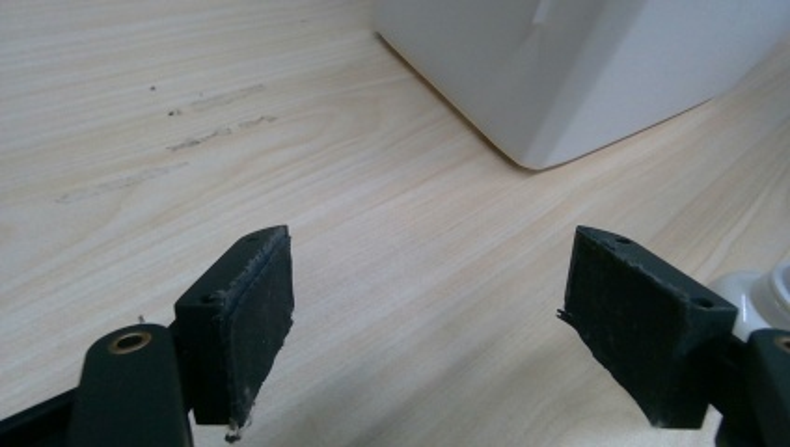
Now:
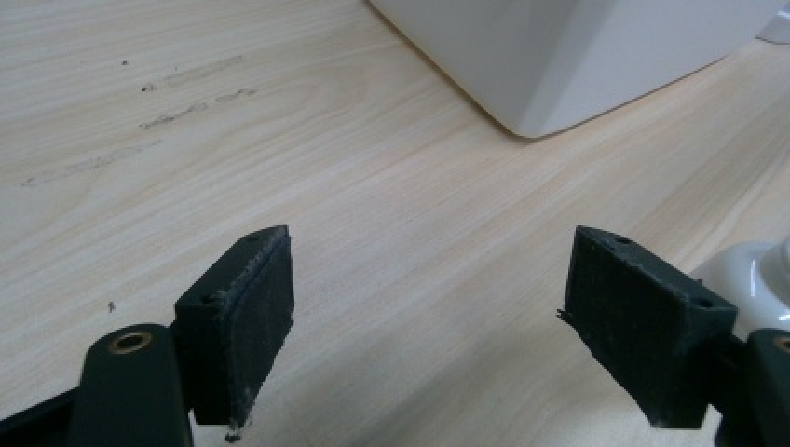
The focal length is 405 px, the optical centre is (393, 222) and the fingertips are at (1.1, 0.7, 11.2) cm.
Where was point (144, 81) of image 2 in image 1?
[171, 105]
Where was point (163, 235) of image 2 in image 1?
[189, 253]
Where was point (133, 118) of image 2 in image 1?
[161, 140]
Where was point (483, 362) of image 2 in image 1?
[493, 381]
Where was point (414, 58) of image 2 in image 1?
[424, 91]
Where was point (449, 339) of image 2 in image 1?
[462, 358]
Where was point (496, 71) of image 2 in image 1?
[504, 106]
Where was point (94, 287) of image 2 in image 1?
[124, 301]
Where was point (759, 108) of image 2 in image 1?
[744, 147]
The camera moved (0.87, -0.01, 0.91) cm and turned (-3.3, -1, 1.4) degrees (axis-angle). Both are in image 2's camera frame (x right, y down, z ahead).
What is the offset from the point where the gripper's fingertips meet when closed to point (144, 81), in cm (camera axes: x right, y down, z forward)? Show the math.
In image 1: (171, 105)
Lens distortion: small
Corrected for the turn = (171, 105) rotated by (3.3, 1, -1.4) degrees = (173, 86)
Disparity in x = 173 - 144 = 29 px
Pixels from centre = 173 - 393 = -220 px
Depth = (focal length * move right - pixels from centre * move ahead) / disparity = (405 * 0.87 - (-220) * 0.91) / 29 = (352.35 - (-200.2)) / 29 = 552.55 / 29 = 19.1 cm
Right of the camera = (x - centre x) * depth / focal length = (144 - 393) * 19.1 / 405 = -11.7 cm
Down from the camera = (y - centre y) * depth / focal length = (81 - 222) * 19.1 / 405 = -6.6 cm
Offset = (right, down, depth) - fingertips = (-11.7, -6.6, 19.1) - (1.1, 0.7, 11.2) = (-12.8, -7.3, 7.9) cm
Would the fingertips close on that exact spot? no
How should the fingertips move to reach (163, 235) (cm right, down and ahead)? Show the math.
In image 1: (189, 253)
Lens distortion: small
Corrected for the turn = (189, 253) rotated by (3.3, 1, -1.4) degrees = (199, 234)
Disparity in x = 199 - 163 = 36 px
Pixels from centre = 199 - 393 = -194 px
Depth = (focal length * move right - pixels from centre * move ahead) / disparity = (405 * 0.87 - (-194) * 0.91) / 36 = (352.35 - (-176.54)) / 36 = 528.89 / 36 = 14.7 cm
Right of the camera = (x - centre x) * depth / focal length = (163 - 393) * 14.7 / 405 = -8.3 cm
Down from the camera = (y - centre y) * depth / focal length = (235 - 222) * 14.7 / 405 = 0.5 cm
Offset = (right, down, depth) - fingertips = (-8.3, 0.5, 14.7) - (1.1, 0.7, 11.2) = (-9.4, -0.2, 3.5) cm
Would the fingertips close on that exact spot? no
